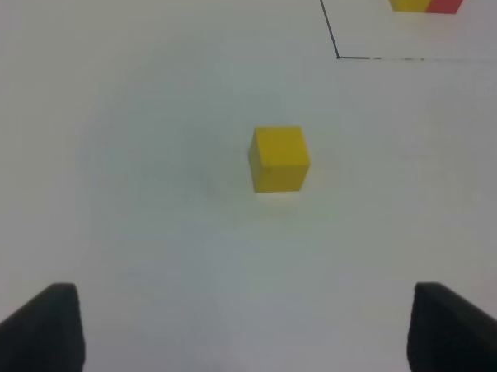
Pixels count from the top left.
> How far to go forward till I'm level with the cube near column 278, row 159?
Approximately 24.3 cm.
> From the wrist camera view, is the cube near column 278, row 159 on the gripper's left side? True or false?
False.
